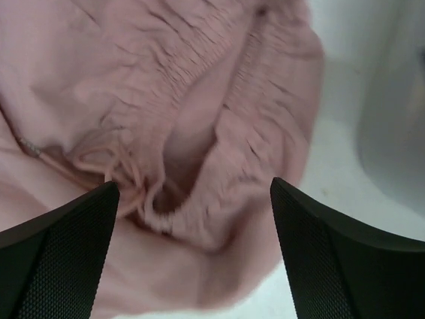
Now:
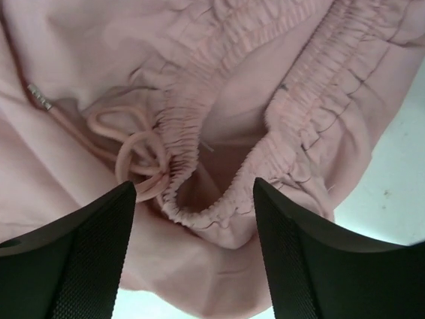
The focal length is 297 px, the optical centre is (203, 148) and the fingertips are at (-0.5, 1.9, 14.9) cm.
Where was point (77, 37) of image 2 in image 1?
[55, 97]
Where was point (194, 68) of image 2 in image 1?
[151, 105]
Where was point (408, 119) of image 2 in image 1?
[325, 130]
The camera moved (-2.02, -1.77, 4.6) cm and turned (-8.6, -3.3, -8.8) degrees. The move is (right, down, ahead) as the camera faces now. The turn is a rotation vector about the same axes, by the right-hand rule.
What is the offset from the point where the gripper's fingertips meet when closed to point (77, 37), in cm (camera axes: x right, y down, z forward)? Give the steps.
Match in image 1: (55, 97)
Lens distortion: small
With the camera's turn undone = (55, 97) rotated by (8.6, 3.3, 8.8) degrees = (83, 30)
Parallax in y = 30 - 37 = -7 px, too small to triangulate
Depth by eye ≈ 18.1 cm
Right of the camera ≈ -7.8 cm
Down from the camera ≈ -6.9 cm
Offset = (right, down, depth) - fingertips = (-7.8, -6.9, 18.1) - (-0.5, 1.9, 14.9) = (-7.3, -8.8, 3.2) cm
Between the fingers? no
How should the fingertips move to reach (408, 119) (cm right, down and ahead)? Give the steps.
Match in image 1: (325, 130)
Lens distortion: small
With the camera's turn undone = (325, 130) rotated by (8.6, 3.3, 8.8) degrees = (353, 105)
Parallax in x = 353 - 408 = -55 px
Pixels from centre = 353 - 203 = 150 px
Depth = (focal length · move right - pixels from centre · move ahead) / parallax = (297 · (-2.02) - 150 · 4.6) / (-55) = (-599.94 - 690) / (-55) = -1289.94 / (-55) = 23.5 cm
Right of the camera ≈ 16.5 cm
Down from the camera ≈ -2.4 cm
Offset = (right, down, depth) - fingertips = (16.5, -2.4, 23.5) - (-0.5, 1.9, 14.9) = (17.0, -4.3, 8.6) cm
Between the fingers? no
